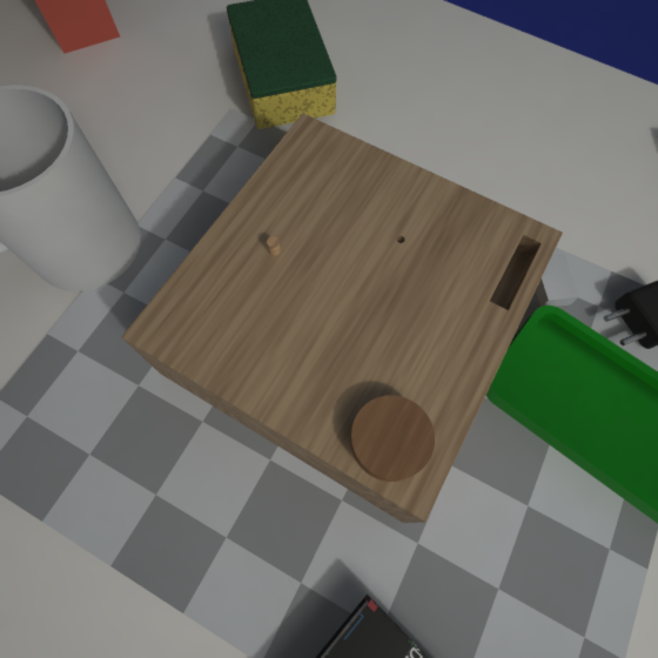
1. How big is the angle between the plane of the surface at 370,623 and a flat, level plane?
About 0°
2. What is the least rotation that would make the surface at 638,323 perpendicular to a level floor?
About 0°
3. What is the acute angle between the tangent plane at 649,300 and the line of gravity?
About 90°
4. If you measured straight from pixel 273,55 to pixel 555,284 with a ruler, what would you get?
About 28 cm
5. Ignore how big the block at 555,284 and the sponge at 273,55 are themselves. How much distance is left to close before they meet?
About 20 cm
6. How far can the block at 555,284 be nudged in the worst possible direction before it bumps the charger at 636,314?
About 2 cm
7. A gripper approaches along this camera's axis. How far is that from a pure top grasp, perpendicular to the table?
About 22°
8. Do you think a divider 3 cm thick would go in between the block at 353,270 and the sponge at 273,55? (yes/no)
Yes
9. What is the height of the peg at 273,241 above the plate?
About 1 cm
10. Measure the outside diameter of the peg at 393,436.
About 4 cm
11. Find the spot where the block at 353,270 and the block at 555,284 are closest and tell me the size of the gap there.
About 1 cm
